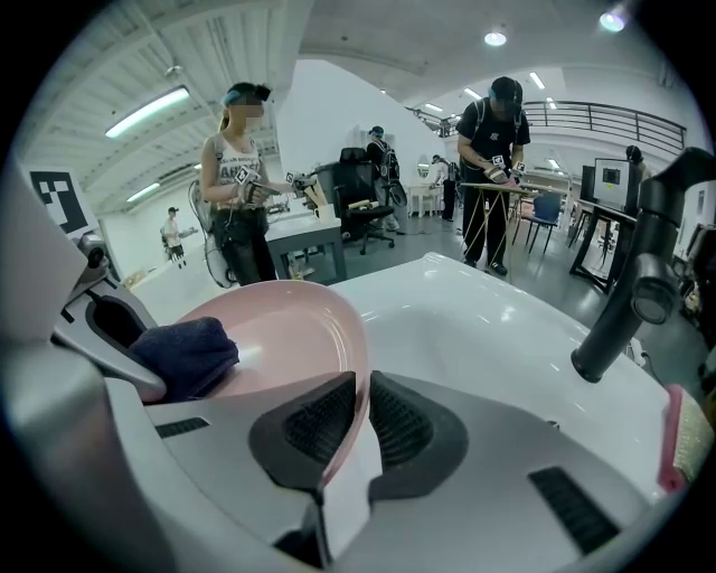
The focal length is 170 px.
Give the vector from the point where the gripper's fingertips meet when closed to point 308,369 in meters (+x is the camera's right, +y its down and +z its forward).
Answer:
(-0.044, 0.022, 0.039)

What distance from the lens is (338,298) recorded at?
166 mm

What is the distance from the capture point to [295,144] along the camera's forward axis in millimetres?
1975

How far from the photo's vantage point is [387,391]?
8.4 centimetres

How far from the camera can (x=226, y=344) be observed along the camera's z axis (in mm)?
122

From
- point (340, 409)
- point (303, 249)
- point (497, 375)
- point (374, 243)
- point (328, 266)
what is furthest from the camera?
point (374, 243)

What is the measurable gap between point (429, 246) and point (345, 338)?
205.3cm

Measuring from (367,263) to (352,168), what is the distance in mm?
1281

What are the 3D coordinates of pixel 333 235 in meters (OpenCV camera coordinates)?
(-0.163, -0.303, 0.921)

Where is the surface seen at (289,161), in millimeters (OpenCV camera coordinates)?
(-1079, -1872, 2023)

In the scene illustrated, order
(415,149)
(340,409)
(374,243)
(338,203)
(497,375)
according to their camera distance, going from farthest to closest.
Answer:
(415,149), (374,243), (338,203), (497,375), (340,409)

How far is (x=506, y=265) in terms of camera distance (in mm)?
1235

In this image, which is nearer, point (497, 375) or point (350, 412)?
point (350, 412)

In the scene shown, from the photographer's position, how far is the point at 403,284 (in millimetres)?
263

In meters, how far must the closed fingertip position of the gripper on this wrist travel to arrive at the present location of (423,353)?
0.09

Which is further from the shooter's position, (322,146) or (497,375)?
(322,146)

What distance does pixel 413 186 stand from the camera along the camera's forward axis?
352.5cm

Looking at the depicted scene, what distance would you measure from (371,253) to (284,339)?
174.3 centimetres

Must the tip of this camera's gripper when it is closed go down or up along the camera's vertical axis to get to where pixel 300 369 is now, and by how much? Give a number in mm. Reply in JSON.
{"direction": "down", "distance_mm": 24}

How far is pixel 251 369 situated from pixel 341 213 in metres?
1.91

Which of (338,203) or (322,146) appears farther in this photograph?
(322,146)

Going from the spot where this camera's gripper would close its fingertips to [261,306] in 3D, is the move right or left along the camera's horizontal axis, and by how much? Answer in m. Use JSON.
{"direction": "left", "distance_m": 0.129}

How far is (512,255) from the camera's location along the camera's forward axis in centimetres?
157.9

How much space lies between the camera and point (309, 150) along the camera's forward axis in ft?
6.98

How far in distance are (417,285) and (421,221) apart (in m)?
3.53

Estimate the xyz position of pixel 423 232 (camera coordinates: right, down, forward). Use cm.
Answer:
(96.0, -90.5, 252.5)

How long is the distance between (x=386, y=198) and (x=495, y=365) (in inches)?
83.79
